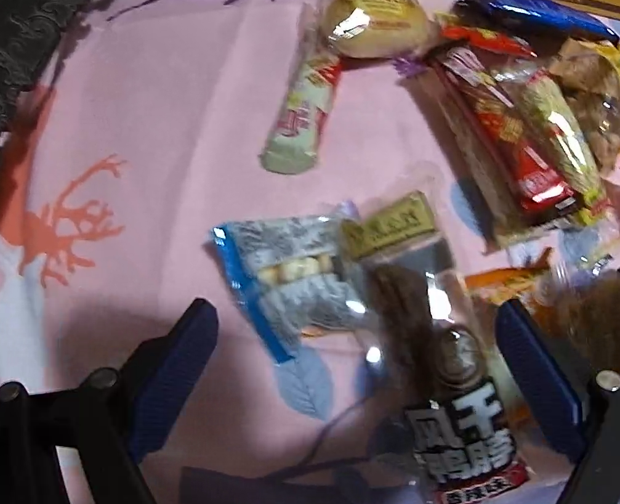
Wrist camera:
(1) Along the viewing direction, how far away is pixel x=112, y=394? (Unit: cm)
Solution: Along the camera's viewing axis, pixel x=112, y=394 is 7.4 centimetres out.
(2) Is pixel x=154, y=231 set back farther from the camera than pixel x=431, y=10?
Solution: No.
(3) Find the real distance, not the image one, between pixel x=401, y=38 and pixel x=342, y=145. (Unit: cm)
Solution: distance from pixel x=401, y=38 to pixel x=342, y=145 is roughly 8.3 centimetres
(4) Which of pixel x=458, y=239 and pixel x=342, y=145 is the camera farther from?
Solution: Given pixel x=458, y=239 and pixel x=342, y=145, the farther one from the lens is pixel x=342, y=145.
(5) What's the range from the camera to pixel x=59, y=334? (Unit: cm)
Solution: Seen from the camera, pixel x=59, y=334 lies at a depth of 19.2 centimetres.
